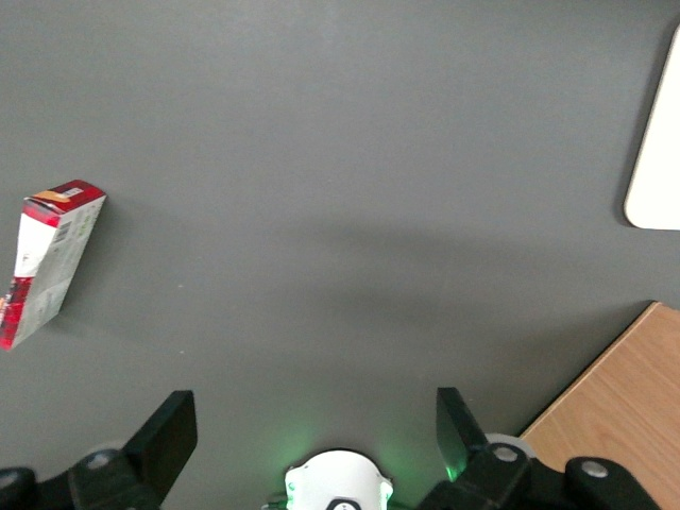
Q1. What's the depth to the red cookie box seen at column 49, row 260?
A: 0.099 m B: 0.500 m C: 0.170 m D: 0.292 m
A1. B

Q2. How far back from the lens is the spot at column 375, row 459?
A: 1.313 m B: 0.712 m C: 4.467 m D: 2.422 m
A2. B

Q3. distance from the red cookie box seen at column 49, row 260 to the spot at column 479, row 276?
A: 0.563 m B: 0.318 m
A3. A

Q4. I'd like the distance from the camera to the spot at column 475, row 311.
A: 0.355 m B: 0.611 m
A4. B

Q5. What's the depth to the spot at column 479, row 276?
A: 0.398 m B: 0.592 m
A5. B

